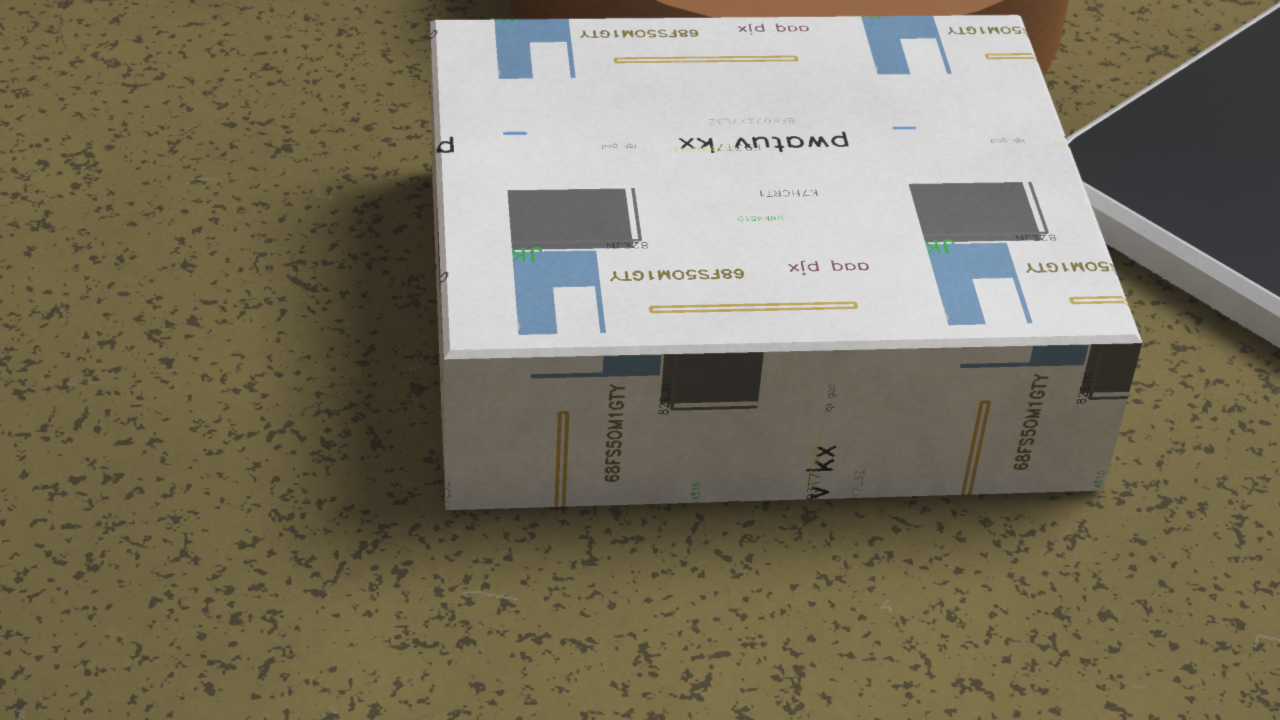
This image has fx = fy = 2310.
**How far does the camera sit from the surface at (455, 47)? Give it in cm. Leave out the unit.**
33.5

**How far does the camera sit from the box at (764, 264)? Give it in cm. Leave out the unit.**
30.2

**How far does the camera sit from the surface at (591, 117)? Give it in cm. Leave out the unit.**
32.4

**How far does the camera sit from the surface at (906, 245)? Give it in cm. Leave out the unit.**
30.7

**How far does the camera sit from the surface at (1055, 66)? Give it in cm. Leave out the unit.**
38.9

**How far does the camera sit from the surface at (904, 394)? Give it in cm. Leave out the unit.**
29.8

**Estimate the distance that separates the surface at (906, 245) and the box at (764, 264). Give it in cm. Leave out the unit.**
2.0

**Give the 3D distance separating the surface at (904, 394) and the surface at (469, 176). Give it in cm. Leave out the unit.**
6.6

